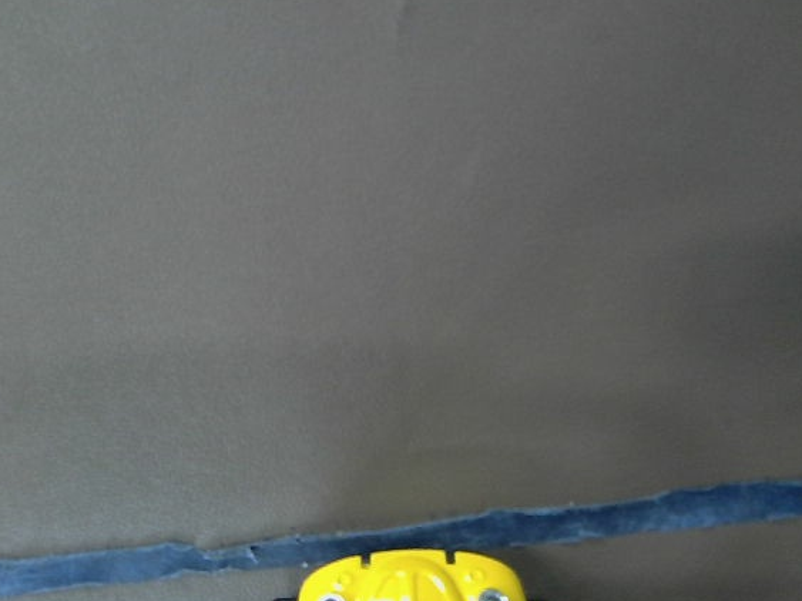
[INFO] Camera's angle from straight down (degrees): 15
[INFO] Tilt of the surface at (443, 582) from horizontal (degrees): 67
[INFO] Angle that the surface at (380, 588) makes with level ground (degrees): 62
